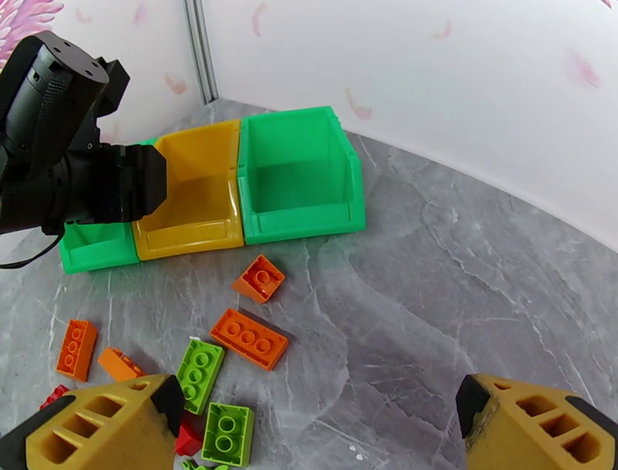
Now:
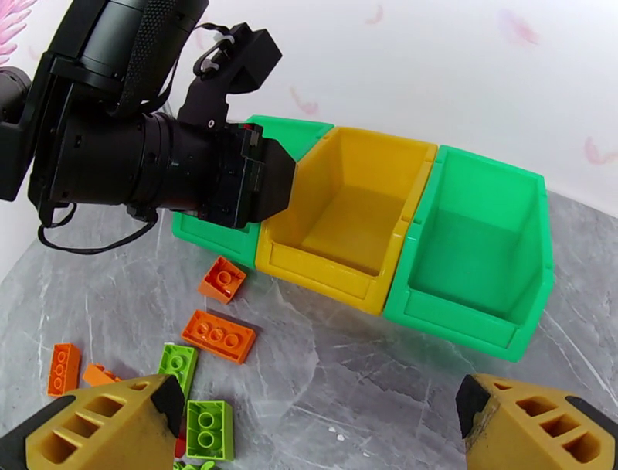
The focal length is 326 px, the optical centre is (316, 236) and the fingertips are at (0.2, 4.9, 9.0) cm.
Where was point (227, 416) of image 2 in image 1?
[249, 423]
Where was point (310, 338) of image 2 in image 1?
[342, 353]
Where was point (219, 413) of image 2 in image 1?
[240, 419]
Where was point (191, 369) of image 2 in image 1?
[216, 369]
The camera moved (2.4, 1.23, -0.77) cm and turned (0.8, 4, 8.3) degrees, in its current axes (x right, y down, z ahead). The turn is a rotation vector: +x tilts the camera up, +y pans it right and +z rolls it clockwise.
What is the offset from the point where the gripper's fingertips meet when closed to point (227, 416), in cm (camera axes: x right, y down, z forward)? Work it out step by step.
Match in image 1: (249, 423)
Lens distortion: too large to triangulate
Estimated depth ≈ 21.1 cm
Right of the camera ≈ -6.8 cm
Down from the camera ≈ 13.7 cm
From the fingertips = (right, down, depth) - fingertips = (-6.8, 13.7, 21.1) - (0.2, 4.9, 9.0) = (-7.0, 8.8, 12.1) cm
Between the fingers? no
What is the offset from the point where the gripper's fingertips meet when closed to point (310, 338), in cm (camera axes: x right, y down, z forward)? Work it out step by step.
Match in image 1: (342, 353)
Lens distortion: small, but the parallax is too slight for a reliable depth
Estimated depth ≈ 26.9 cm
Right of the camera ≈ -0.6 cm
Down from the camera ≈ 8.7 cm
From the fingertips = (right, down, depth) - fingertips = (-0.6, 8.7, 26.9) - (0.2, 4.9, 9.0) = (-0.8, 3.8, 17.9) cm
Between the fingers? no
